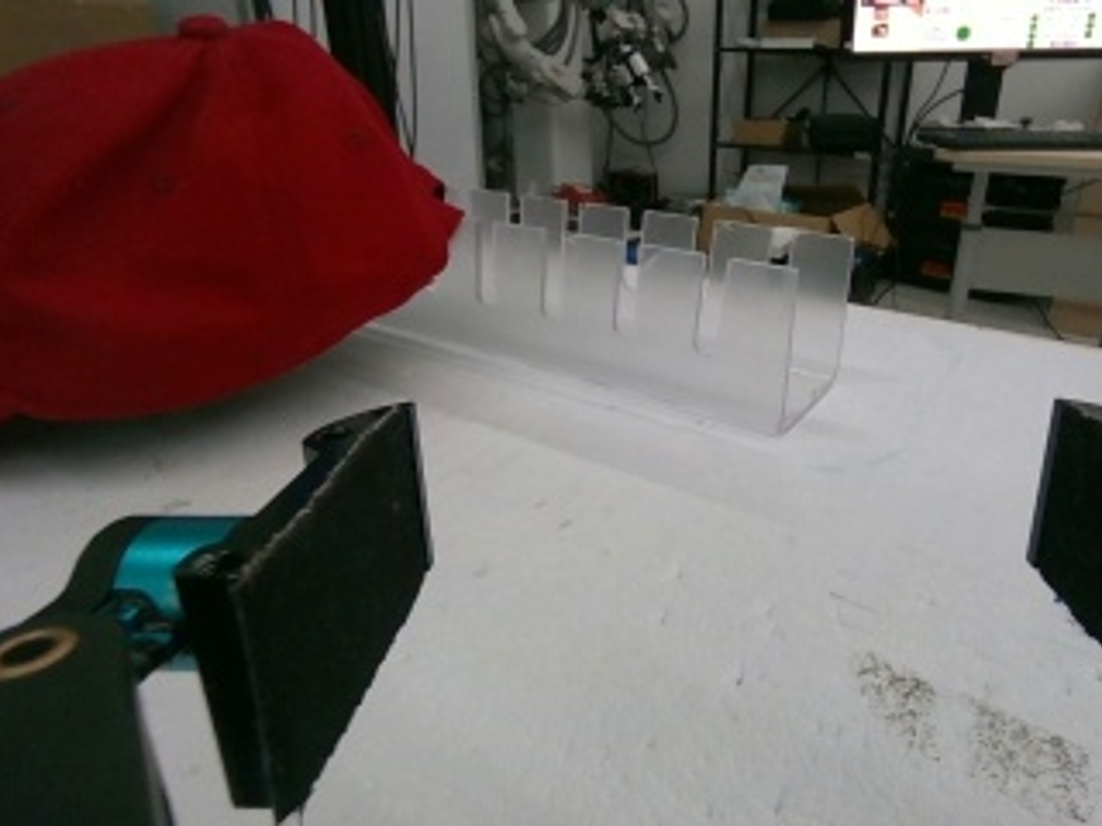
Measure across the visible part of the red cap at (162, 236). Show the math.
Actual span ≈ 13.0 cm
Edges: (108, 46), (209, 396)
Span in the image = sqrt((209 - 108)^2 + (396 - 46)^2) = 364 px
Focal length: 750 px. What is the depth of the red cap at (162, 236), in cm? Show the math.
Depth = focal length * actual span / span in the image = 750 * 13.0 / 364 = 26.8 cm
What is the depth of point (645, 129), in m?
3.365
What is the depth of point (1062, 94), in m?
2.455
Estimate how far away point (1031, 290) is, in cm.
175.5
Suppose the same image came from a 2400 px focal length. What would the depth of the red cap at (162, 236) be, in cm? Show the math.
Depth = focal length * actual span / span in the image = 2400 * 13.0 / 364 = 85.7 cm
